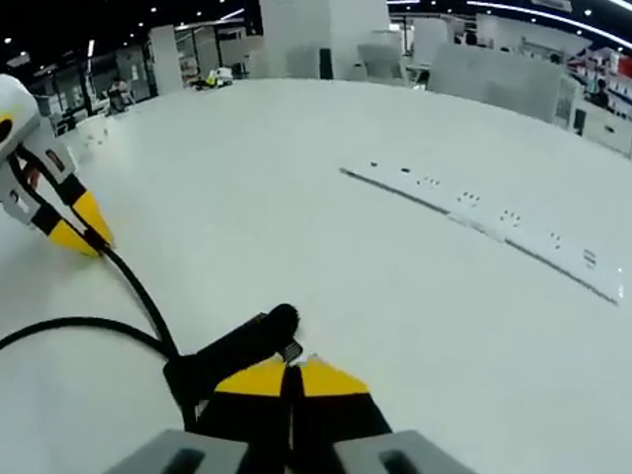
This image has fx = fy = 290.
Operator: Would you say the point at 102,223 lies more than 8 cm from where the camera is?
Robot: Yep
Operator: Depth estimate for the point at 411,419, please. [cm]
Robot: About 10.2 cm
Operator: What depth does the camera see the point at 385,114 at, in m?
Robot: About 0.494 m
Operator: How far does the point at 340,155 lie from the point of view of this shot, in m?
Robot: About 0.334 m
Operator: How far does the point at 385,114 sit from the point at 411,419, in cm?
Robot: About 50.5 cm
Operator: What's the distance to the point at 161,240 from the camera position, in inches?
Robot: About 8.4 in
